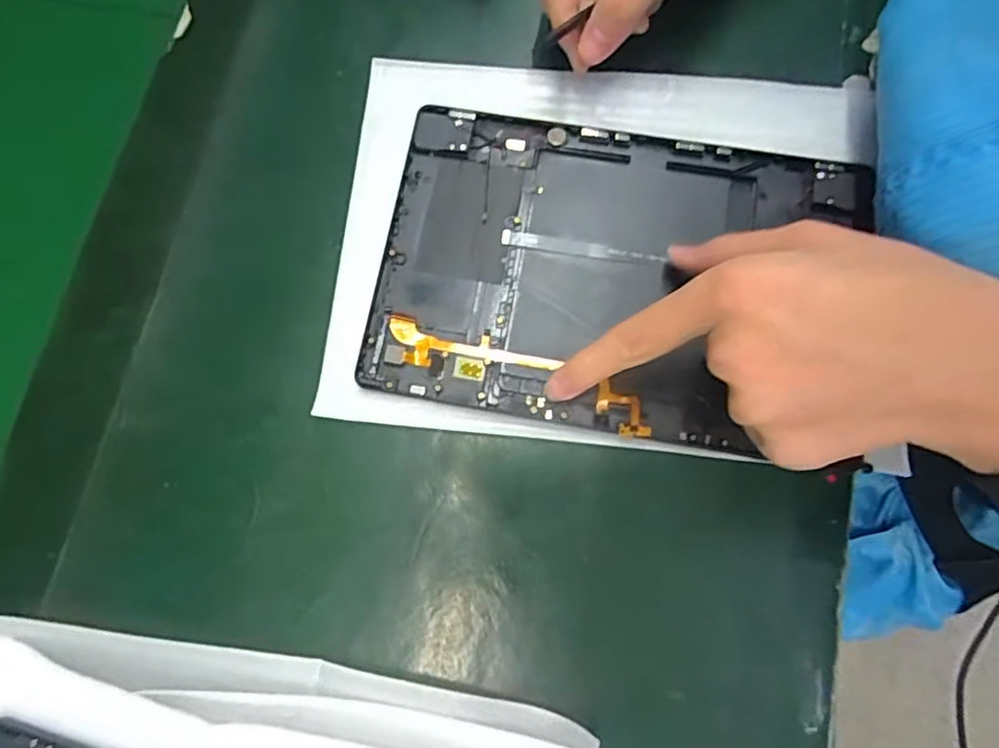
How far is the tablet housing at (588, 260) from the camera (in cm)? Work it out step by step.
Edge pixels: (412, 145), (872, 224)
Physical span ~ 23.1 cm
Span in pixels = sqrt((872 - 412)**2 + (224 - 145)**2) = 467 px
Focal length ~ 620 px
Depth = focal length * physical span / span in pixels = 620 * 23.1 / 467 = 30.7 cm
